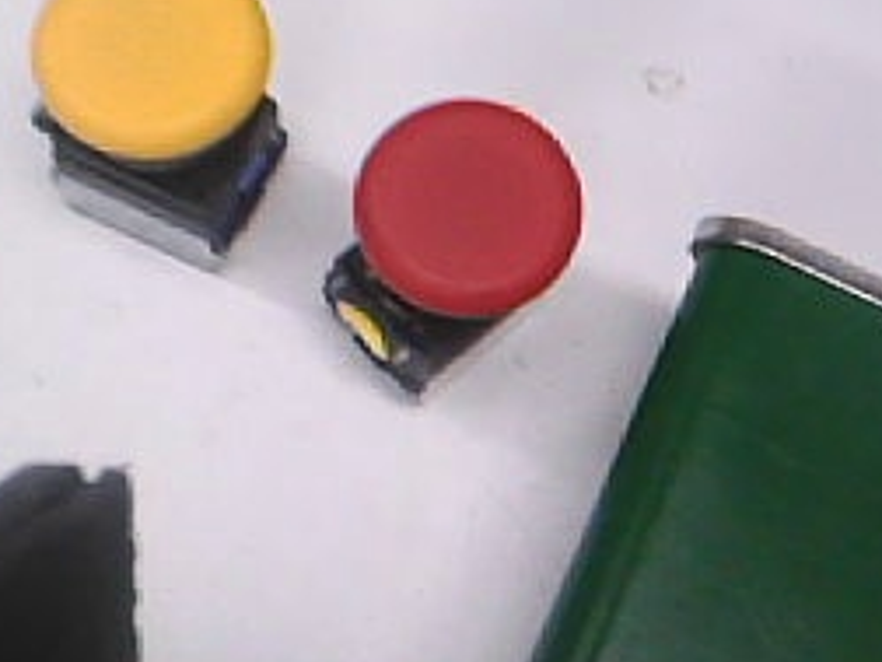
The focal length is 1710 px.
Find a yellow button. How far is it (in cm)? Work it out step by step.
Position in the image: (148, 50)
Edge pixels: (33, 54), (271, 54)
Size in the image = 271 - 33 = 238 px
Real size: about 3.8 cm
Depth = focal length * real size / size in the image = 1710 * 3.8 / 238 = 27.3 cm
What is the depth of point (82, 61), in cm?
27.8
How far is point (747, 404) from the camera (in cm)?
28.6
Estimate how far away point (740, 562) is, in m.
0.28
